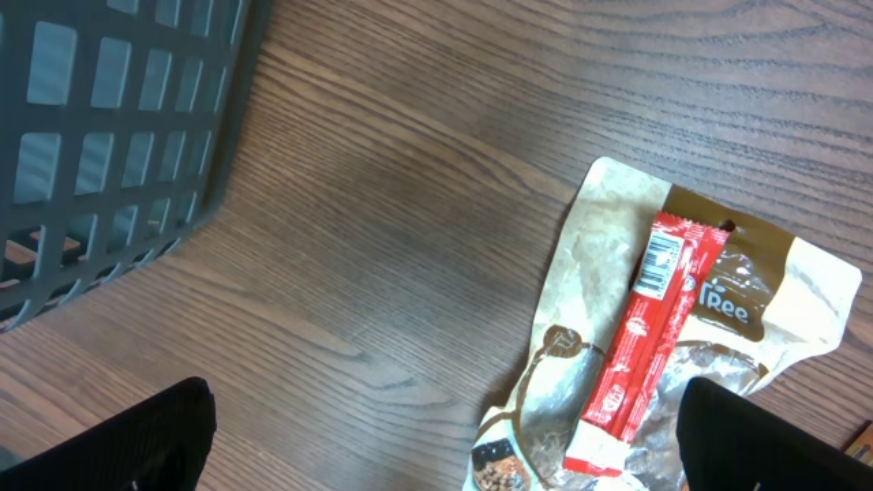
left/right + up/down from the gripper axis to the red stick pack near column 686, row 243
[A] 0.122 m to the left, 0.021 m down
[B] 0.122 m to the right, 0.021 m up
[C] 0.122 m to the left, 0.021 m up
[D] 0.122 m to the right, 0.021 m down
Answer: [D]
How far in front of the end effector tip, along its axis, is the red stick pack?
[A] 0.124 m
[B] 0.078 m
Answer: [A]
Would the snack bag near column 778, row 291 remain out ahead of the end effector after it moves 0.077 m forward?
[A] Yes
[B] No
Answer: [A]
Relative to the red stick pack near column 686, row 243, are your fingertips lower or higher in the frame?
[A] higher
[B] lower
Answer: [B]
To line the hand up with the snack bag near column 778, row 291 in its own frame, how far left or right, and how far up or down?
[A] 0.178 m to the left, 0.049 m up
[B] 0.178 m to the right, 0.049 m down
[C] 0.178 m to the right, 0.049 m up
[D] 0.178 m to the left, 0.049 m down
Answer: [B]
